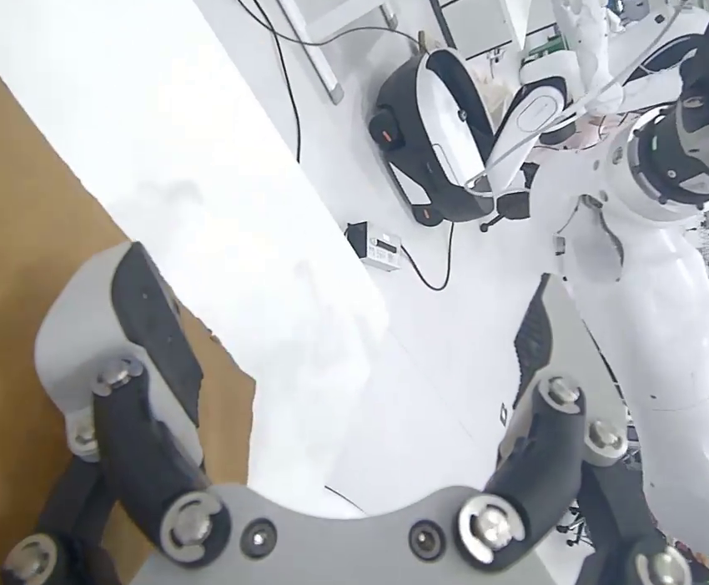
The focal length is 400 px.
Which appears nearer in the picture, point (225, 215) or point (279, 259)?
point (225, 215)

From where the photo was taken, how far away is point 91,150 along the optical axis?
0.761 ft

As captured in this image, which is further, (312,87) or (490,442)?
(490,442)

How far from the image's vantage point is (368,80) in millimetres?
1596

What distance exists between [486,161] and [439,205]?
0.975 ft

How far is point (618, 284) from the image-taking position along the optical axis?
0.325m

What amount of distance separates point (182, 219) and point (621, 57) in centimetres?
159.3

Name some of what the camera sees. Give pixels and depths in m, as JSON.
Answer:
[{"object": "white table", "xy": [265, 218], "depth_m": 0.345}]

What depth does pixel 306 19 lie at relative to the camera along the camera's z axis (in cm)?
129.7

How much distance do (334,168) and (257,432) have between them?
1.198 metres

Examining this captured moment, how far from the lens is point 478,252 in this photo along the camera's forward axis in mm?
2445

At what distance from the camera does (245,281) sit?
1.066ft

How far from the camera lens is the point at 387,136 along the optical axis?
5.027 feet

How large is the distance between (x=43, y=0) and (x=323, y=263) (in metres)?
0.288

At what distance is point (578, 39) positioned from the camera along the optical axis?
1.188m

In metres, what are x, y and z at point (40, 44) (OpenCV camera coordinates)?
(-0.186, -0.145, 0.209)

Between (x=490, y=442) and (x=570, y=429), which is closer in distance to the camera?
(x=570, y=429)

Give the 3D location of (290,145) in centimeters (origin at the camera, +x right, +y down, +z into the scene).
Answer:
(-20.0, -46.5, 122.1)
